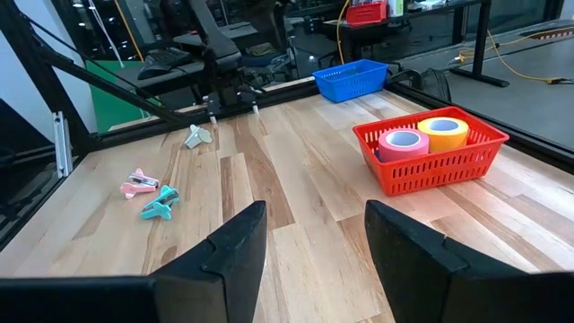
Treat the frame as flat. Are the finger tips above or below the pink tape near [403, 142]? below
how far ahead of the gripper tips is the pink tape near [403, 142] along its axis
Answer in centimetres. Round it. 26
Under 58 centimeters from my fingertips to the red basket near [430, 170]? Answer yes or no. yes
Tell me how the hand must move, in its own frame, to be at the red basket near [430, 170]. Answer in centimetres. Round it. right 15, then down 7, then forward 22
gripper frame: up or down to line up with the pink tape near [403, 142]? down
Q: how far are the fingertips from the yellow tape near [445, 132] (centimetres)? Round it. 31
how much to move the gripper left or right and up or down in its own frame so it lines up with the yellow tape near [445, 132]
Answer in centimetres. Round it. right 18, then down 4
